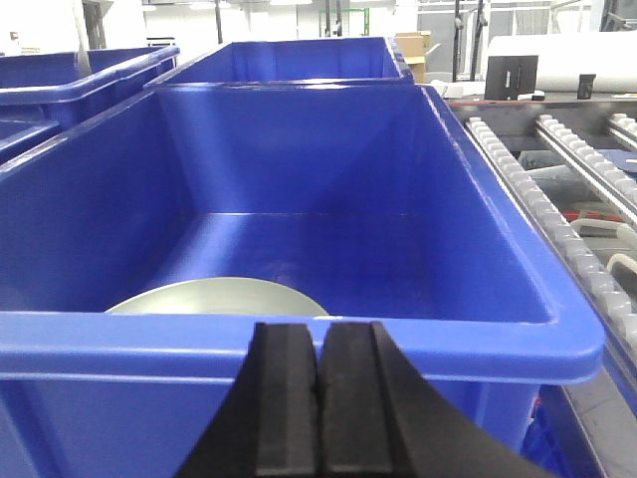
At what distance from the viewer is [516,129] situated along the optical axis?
1011mm

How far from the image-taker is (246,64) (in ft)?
3.289

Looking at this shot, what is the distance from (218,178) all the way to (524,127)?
26.55 inches

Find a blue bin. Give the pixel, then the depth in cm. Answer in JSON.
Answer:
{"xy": [199, 349], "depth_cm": 17.9}

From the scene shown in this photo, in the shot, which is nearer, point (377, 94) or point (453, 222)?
point (453, 222)

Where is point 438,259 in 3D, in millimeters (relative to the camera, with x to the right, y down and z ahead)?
(105, 33, 430)

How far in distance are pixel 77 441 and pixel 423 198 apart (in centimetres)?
38.3

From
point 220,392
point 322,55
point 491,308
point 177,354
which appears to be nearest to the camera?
point 177,354

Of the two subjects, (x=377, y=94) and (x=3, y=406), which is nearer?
(x=3, y=406)

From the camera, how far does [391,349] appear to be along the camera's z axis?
0.101 metres

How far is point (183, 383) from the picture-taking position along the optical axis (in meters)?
0.199

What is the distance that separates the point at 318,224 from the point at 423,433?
54.8 cm

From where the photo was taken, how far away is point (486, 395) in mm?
196

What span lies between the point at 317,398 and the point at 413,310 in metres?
0.381

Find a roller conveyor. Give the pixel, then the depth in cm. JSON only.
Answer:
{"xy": [538, 204], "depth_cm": 66.8}

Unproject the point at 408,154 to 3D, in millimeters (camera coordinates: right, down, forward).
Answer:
(109, -81, 596)

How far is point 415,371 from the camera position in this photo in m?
0.093

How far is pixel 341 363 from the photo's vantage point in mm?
95

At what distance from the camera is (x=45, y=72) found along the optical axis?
0.812 meters
